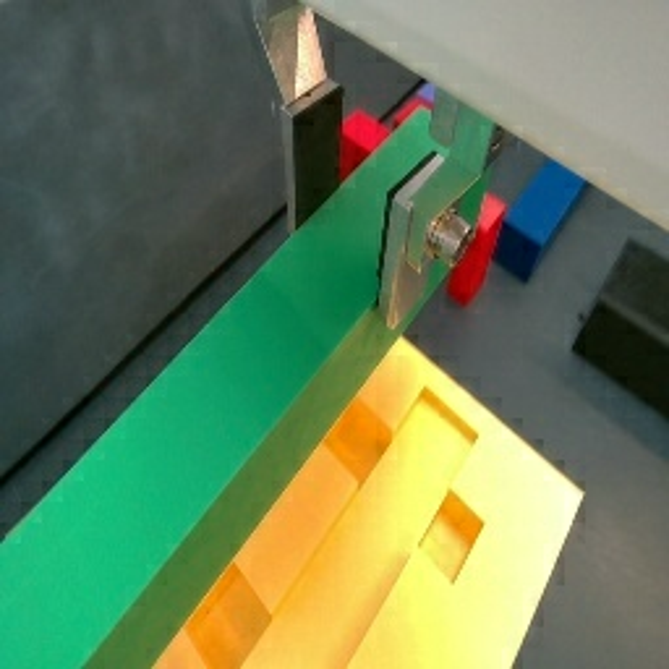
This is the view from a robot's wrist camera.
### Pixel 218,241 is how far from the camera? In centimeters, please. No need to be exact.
Roughly 38cm.

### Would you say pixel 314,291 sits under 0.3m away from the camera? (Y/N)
Y.

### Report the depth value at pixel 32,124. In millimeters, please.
I'd say 298mm.

